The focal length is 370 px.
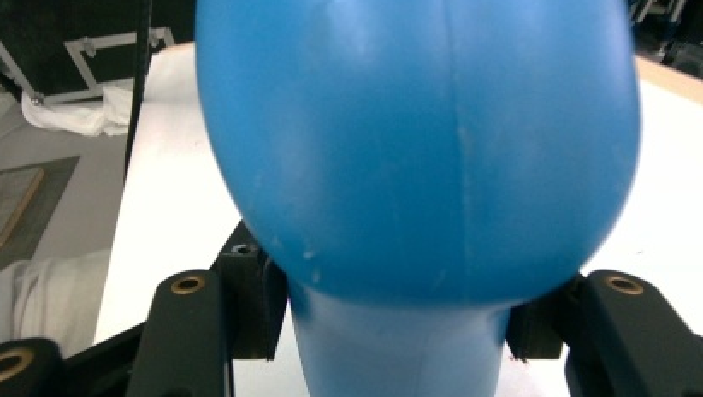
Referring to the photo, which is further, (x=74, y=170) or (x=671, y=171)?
(x=74, y=170)

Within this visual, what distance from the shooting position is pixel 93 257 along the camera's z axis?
1.405 ft

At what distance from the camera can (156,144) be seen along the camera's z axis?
34.7 cm

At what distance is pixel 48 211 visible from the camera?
1291mm

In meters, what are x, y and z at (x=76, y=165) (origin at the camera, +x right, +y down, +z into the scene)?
(-1.130, -0.137, 1.499)

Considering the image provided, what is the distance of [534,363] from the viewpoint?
0.584 feet

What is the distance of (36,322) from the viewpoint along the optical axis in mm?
356

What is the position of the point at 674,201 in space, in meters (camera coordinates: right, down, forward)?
(0.218, 0.002, 0.252)

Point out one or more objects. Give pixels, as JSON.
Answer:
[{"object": "bottle", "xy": [411, 137]}]

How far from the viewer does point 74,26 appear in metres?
1.52

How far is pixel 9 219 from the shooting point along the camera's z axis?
123.7 centimetres

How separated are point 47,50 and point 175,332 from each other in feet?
6.83

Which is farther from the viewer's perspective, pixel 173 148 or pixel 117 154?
pixel 117 154

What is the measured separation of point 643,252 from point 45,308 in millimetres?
505

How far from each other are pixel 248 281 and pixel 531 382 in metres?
0.16

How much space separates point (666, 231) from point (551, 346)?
22.0 cm

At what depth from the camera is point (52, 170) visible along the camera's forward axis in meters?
1.48

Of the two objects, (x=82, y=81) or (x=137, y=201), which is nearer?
(x=137, y=201)
